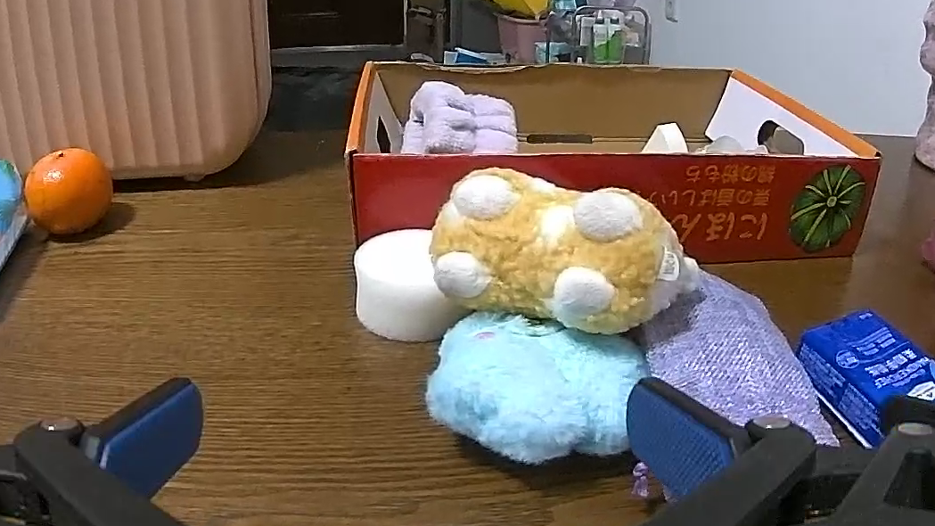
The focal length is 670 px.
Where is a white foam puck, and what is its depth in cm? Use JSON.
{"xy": [398, 281], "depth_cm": 30.6}
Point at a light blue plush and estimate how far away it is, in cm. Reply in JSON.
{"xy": [528, 392], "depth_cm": 22.0}
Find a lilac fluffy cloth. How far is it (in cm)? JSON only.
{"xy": [461, 116], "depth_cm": 35.9}
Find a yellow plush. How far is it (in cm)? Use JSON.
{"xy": [554, 250], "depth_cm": 23.6}
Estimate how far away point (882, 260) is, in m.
0.369
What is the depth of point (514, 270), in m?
0.247
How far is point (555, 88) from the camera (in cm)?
55.3
